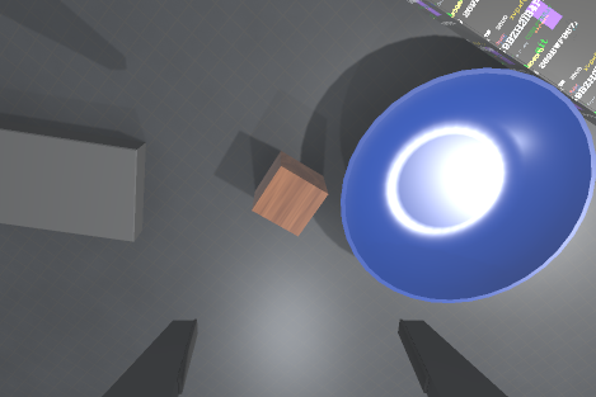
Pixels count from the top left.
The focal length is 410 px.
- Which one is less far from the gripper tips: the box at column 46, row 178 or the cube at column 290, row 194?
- The cube.
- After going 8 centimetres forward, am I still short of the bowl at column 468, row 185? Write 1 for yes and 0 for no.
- 1
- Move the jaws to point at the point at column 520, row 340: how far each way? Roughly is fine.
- Right: 21 centimetres, down: 15 centimetres.
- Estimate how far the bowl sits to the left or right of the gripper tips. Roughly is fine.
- Right: 13 centimetres.
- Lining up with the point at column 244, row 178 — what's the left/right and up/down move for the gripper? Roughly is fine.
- Left: 3 centimetres, up: 0 centimetres.
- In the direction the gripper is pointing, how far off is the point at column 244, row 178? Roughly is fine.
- Approximately 17 centimetres.
